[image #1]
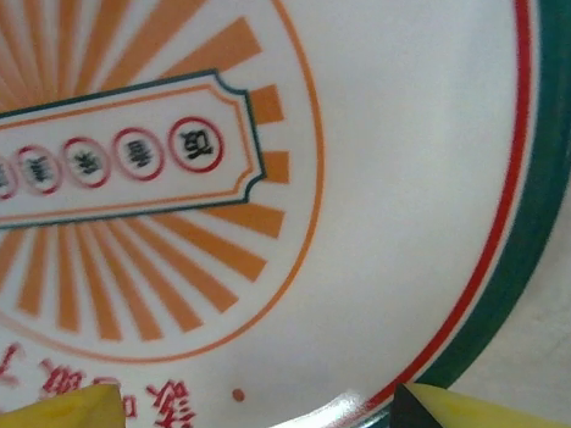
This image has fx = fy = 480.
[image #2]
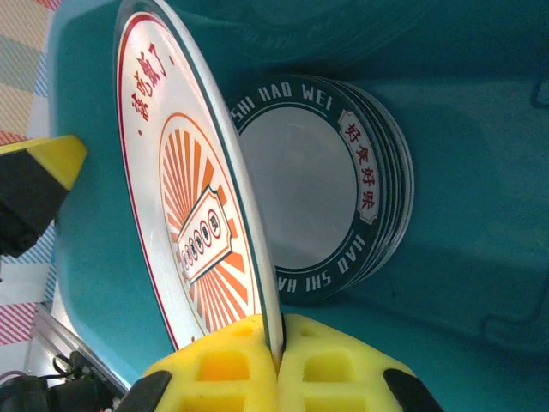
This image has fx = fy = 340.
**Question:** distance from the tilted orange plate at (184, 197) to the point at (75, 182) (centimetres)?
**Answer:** 13.0 centimeters

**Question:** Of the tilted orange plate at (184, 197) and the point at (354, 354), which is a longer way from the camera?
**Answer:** the tilted orange plate at (184, 197)

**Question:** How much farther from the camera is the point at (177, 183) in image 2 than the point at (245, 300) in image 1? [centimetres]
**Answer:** 5.4 centimeters

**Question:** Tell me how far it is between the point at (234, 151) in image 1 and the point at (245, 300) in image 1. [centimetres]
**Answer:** 3.5 centimeters

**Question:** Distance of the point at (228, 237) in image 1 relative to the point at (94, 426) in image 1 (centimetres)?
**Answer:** 4.5 centimeters

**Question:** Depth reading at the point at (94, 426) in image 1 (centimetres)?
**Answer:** 7.5 centimeters

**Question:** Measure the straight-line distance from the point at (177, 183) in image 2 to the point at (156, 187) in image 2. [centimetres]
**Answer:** 3.1 centimeters

